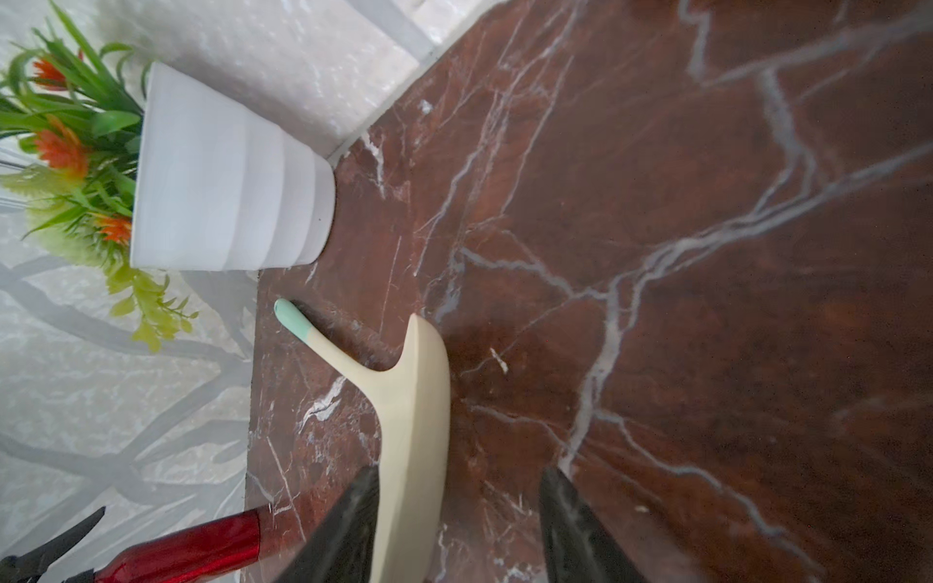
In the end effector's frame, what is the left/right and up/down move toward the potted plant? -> left by 16.1 centimetres / up by 5.7 centimetres
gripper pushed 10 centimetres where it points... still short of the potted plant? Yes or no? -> yes
